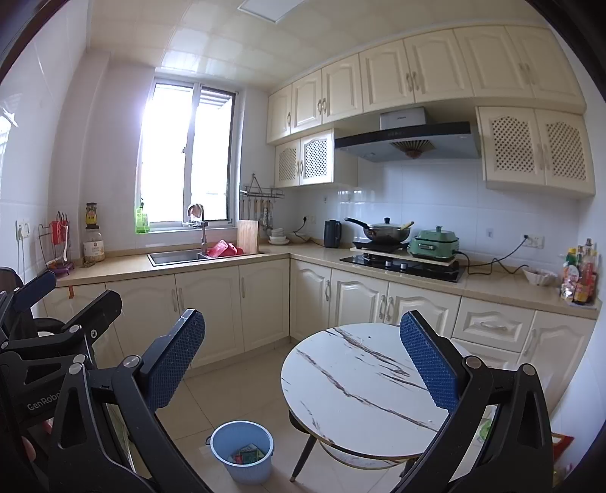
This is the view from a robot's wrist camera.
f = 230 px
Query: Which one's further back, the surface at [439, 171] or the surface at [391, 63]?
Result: surface at [439, 171]
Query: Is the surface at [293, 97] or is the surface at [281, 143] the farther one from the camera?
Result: surface at [281, 143]
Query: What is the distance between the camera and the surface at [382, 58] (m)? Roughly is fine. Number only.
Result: 1.1
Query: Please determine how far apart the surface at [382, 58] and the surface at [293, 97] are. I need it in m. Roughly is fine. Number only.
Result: 0.9
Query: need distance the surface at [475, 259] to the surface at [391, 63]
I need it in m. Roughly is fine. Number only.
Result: 1.4
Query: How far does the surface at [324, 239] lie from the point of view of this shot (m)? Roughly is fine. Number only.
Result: 2.1
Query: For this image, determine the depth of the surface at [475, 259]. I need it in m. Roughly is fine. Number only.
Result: 1.3
